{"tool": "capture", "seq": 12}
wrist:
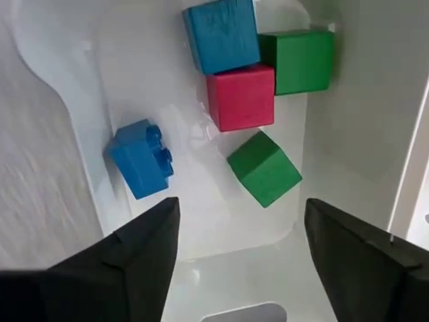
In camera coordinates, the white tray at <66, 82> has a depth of 4.3 inches.
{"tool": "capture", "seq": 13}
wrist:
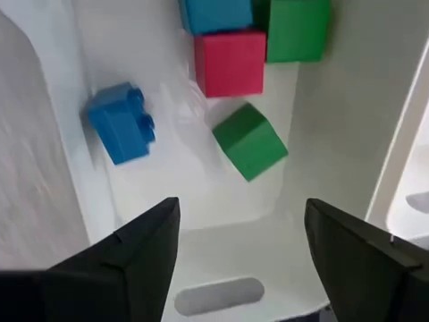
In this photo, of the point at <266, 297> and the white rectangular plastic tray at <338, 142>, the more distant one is the point at <266, 297>.
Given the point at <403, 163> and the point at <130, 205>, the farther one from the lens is the point at <130, 205>.
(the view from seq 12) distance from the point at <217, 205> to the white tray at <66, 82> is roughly 5.3 inches
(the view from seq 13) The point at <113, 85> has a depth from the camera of 6.5 inches.
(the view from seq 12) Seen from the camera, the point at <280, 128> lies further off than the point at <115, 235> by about 4.8 inches.
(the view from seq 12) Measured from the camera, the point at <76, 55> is 5.3 inches away.
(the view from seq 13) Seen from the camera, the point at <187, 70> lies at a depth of 6.6 inches.
